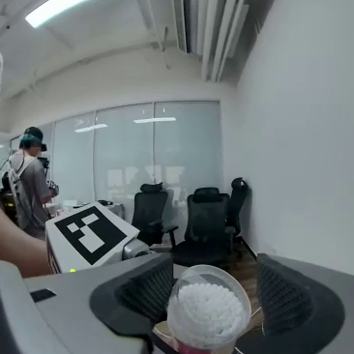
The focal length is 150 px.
The spot at x=287, y=223 has a depth from the camera of 0.96 m.
The spot at x=213, y=113 has a depth from the camera of 2.49 m.
The spot at x=324, y=256 has a depth from the camera of 0.52 m.
The spot at x=86, y=103 has a depth from the camera of 2.91 m.
The spot at x=221, y=135 has a depth from the camera of 2.46 m.
The spot at x=117, y=250 has a depth from the camera of 0.13 m.
The camera depth at the spot at x=135, y=219 is 2.28 m.
Measured point to point, the spot at x=117, y=250 and the spot at x=86, y=103 are 3.74 m apart.
